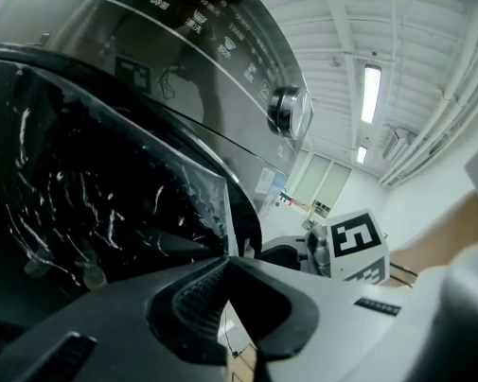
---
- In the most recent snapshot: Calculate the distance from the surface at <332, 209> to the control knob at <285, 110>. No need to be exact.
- 583 cm
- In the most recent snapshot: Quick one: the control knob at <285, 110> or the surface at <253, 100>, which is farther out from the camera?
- the control knob at <285, 110>
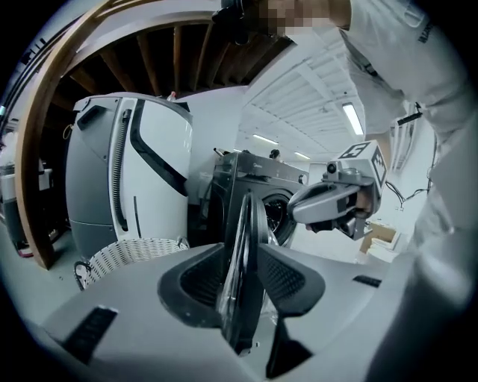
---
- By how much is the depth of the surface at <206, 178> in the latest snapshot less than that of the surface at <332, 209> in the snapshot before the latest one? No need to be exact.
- 336 cm
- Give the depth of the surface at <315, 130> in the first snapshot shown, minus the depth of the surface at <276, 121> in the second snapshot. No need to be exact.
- 92 cm
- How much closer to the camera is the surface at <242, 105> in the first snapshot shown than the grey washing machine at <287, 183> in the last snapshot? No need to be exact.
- 54 cm
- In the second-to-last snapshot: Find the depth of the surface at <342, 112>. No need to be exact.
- 245 cm
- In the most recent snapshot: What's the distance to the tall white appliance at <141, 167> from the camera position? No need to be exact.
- 37 cm
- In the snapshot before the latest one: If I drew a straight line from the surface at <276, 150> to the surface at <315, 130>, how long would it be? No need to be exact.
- 481 cm
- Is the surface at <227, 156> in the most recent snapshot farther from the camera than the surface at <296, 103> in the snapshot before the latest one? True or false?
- true
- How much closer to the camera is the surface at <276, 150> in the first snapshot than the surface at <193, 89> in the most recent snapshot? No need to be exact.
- 107 cm
